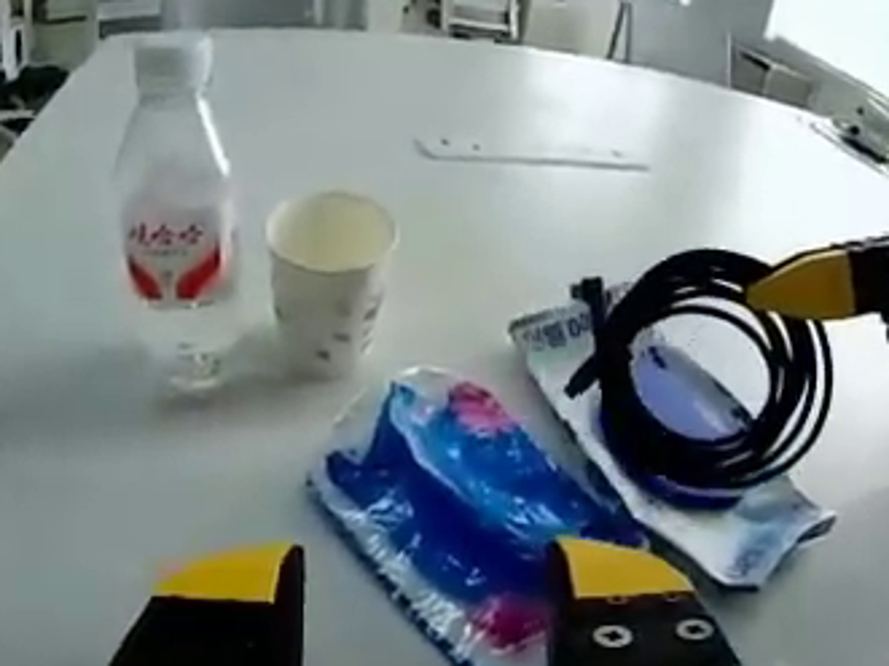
Prompt: open gripper how much for the paper cup at pixel 334,237? Reply in plain English.
Response: Just about 0.056 metres.

Prompt: The paper cup at pixel 334,237: how long? Reply in plain English.
Response: close to 0.100 metres

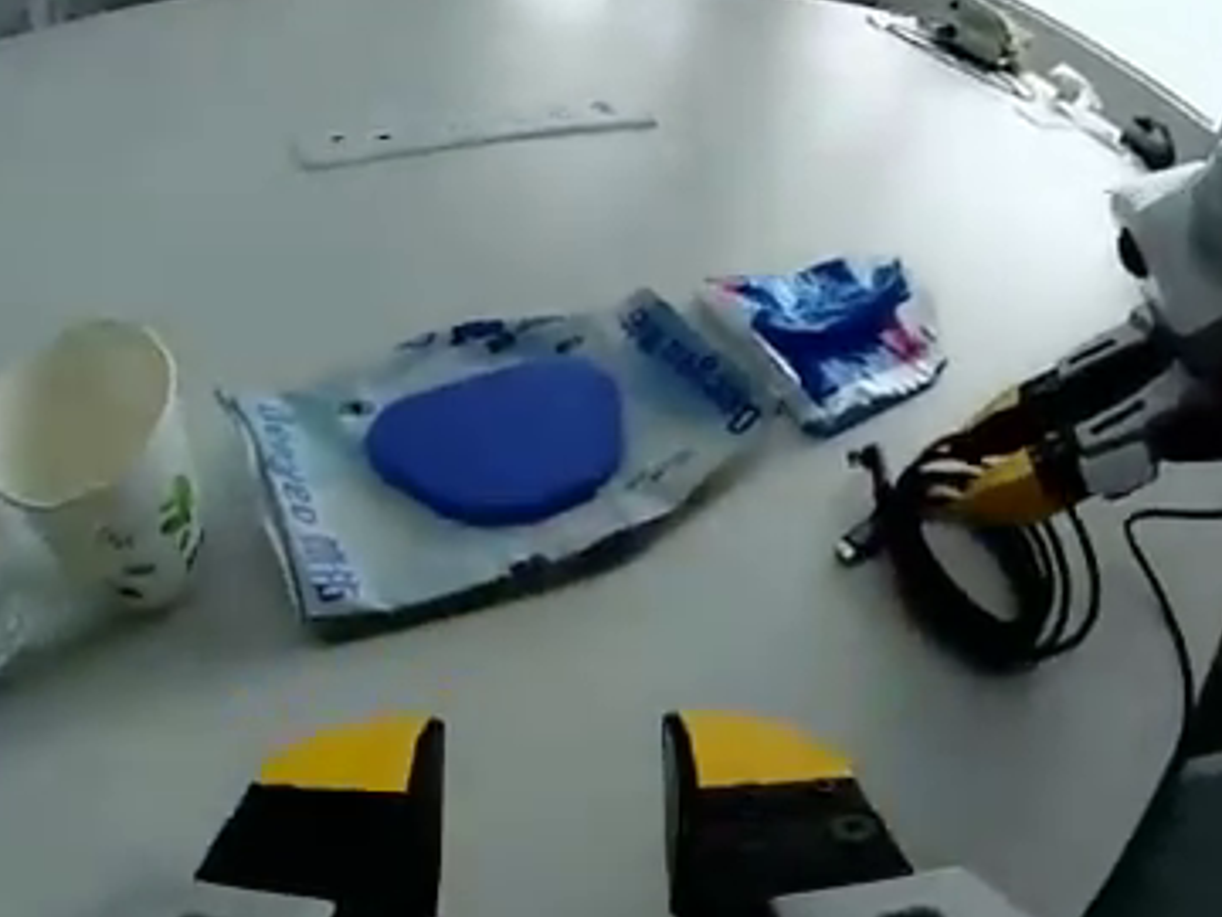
Prompt: open gripper how much for the blue disc at pixel 521,443? Reply in plain English.
Response: Just about 0.099 metres.

